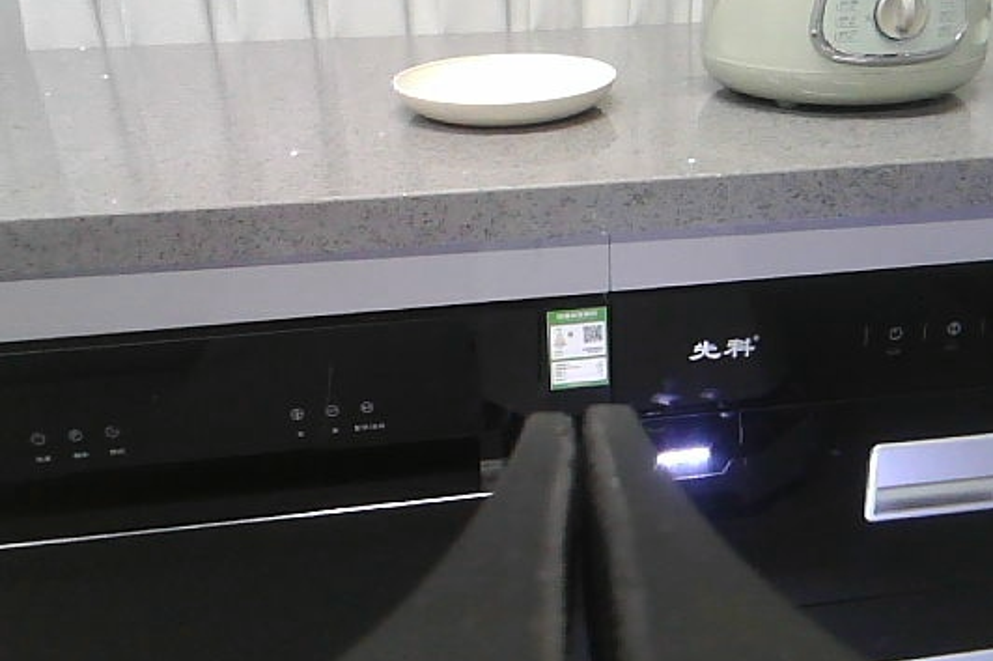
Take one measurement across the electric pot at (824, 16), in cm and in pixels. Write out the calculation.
Physical size ≈ 22.9 cm
Opposite edges: (704, 21), (988, 11)
Size in pixels = √((988 − 704)² + (21 − 11)²) = 284 px
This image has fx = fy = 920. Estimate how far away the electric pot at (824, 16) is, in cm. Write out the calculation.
Distance from the camera = focal length × physical size ÷ size in pixels = 920 × 22.9 ÷ 284 = 74.2 cm
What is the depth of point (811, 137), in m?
0.71
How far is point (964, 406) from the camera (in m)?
0.75
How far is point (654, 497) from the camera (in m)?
0.09
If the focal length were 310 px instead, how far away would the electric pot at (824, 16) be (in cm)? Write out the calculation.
Distance from the camera = focal length × physical size ÷ size in pixels = 310 × 22.9 ÷ 284 = 25.0 cm
